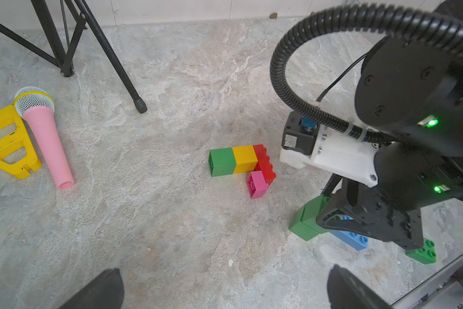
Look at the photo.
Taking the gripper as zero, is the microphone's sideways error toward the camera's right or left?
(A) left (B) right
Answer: A
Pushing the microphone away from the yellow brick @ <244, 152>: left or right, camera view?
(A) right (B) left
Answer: B
